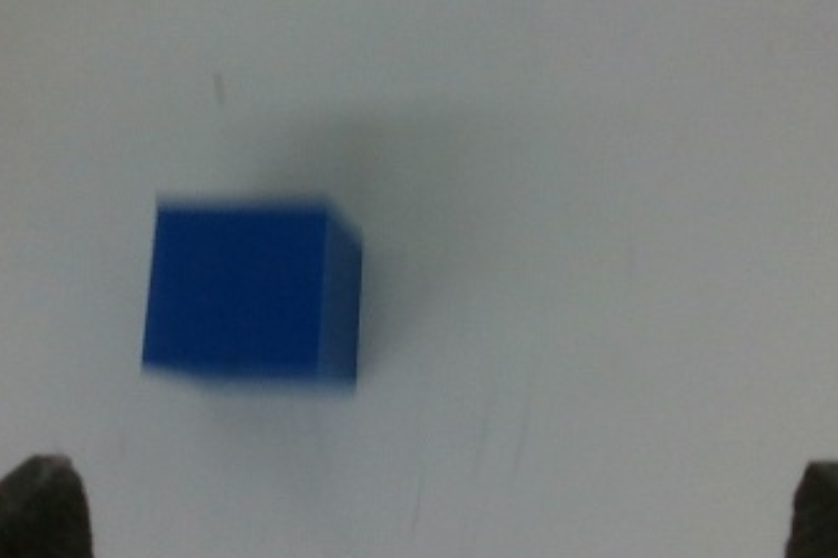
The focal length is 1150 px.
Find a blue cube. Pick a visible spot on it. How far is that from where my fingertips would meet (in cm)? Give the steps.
Where the fingertips would meet: pixel (428, 548), depth ~ 11.9 cm
Blue cube: pixel (248, 294), depth ~ 30.8 cm
Ahead = object depth - fingertip depth = 30.8 - 11.9 = 18.9 cm
Right of the fingertips ~ -3.7 cm
Down from the fingertips ~ -1.7 cm
Straight-line distance = sqrt(ahead**2 + right**2 + down**2) = sqrt(18.9**2 + (-3.7)**2 + (-1.7)**2) = 19.3 cm
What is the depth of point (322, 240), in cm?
30.8
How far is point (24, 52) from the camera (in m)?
0.40
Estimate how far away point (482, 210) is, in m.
0.35
